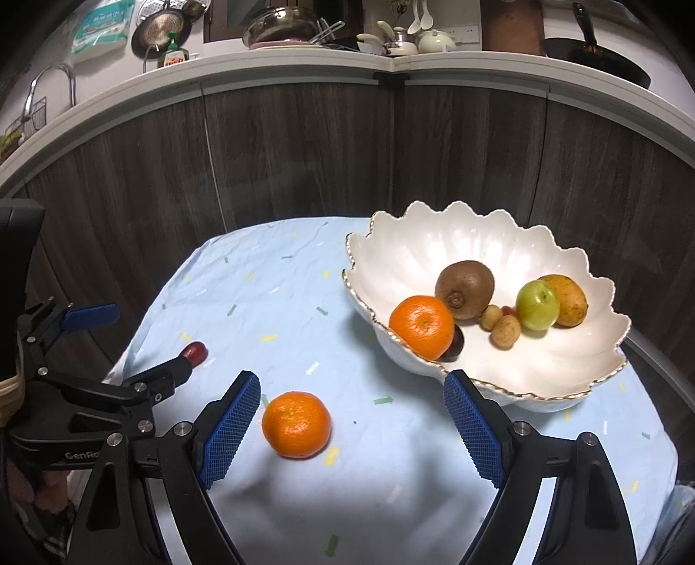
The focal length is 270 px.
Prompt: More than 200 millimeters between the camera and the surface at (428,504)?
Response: no

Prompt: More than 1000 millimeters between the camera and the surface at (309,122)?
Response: no

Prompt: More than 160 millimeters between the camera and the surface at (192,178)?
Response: yes

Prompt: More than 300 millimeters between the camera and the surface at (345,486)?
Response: no

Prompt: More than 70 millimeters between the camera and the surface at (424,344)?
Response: yes

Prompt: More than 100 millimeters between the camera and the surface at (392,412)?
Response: yes

